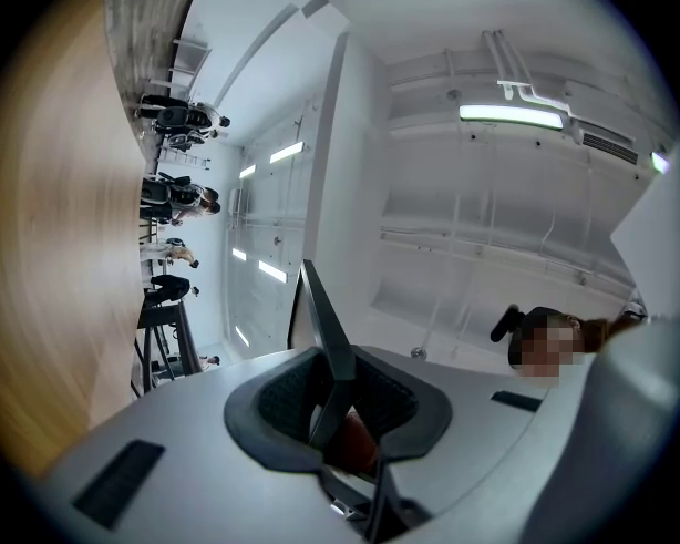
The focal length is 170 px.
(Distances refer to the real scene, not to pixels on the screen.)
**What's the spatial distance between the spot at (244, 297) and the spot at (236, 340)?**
2.06 metres

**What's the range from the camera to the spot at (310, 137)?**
3.21 metres

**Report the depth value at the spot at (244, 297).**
5.53 metres

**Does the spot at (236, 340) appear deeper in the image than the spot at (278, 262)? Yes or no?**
Yes

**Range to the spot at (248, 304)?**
5.45 metres

